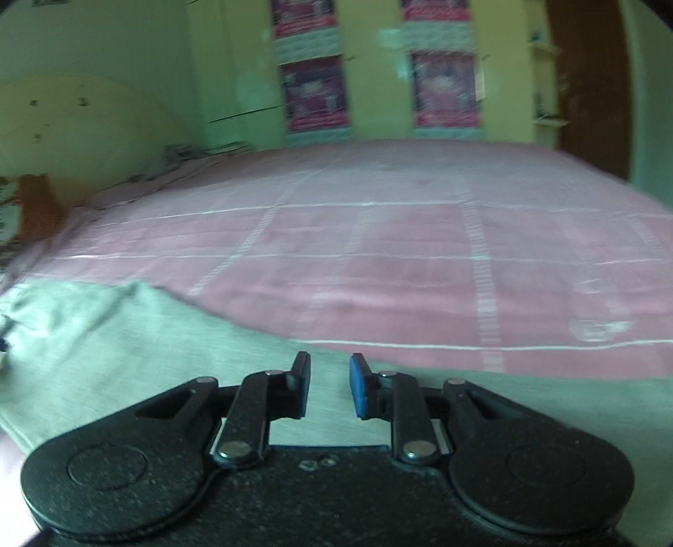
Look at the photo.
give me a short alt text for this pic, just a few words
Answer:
black gripper facing a cloth on a bed
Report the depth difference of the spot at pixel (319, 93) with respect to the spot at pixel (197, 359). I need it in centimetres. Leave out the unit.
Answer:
135.5
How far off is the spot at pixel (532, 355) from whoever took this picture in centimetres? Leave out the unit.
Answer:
18.1
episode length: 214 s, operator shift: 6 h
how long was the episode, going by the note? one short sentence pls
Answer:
the episode was 214 seconds long.
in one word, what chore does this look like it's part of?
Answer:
laundry
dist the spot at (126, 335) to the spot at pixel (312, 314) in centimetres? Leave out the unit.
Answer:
19.3
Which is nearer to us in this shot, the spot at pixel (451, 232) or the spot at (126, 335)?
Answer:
spot at (126, 335)
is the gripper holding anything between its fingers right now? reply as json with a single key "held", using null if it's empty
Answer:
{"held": null}
